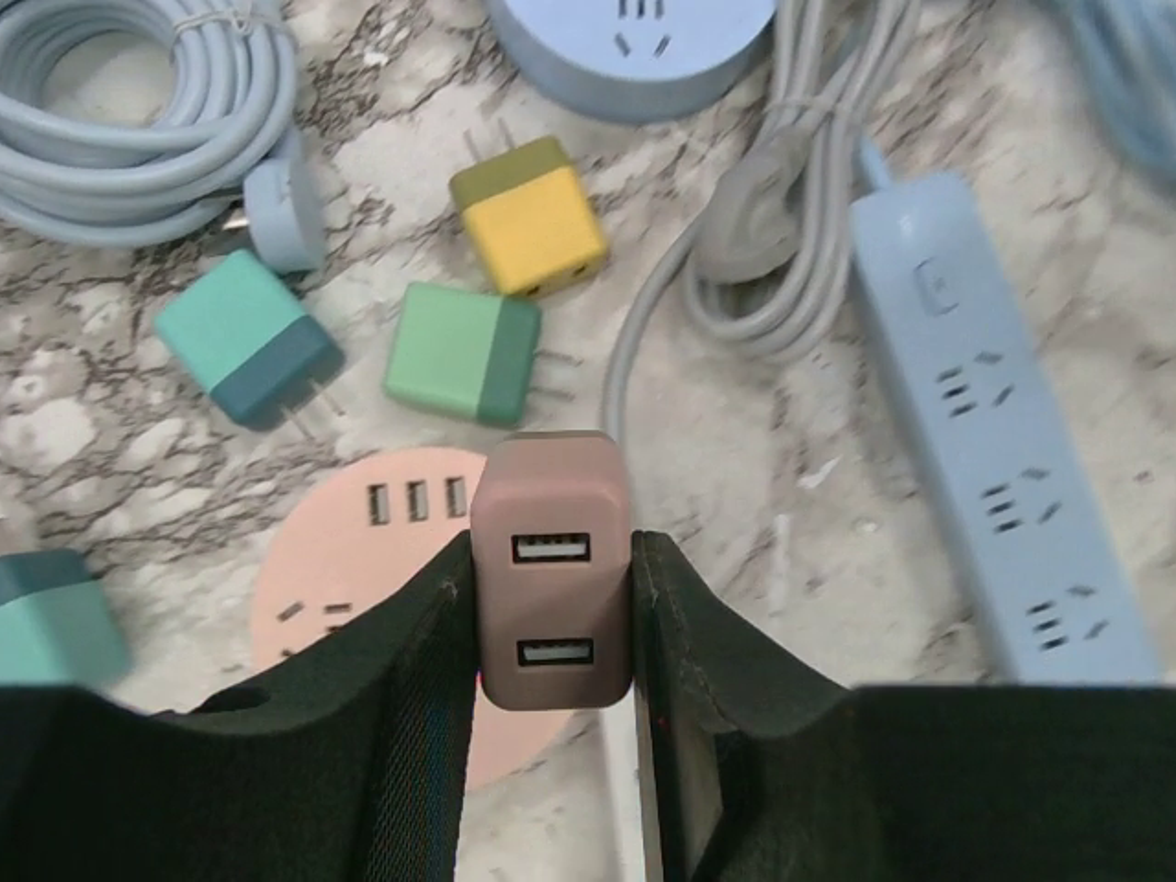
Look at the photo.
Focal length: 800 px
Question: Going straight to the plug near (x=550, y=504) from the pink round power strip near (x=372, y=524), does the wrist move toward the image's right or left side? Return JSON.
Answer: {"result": "right"}

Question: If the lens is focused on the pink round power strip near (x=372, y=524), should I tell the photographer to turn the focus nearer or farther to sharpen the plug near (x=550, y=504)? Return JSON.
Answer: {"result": "nearer"}

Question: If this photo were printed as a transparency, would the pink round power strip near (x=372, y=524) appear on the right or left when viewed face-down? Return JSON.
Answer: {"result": "right"}

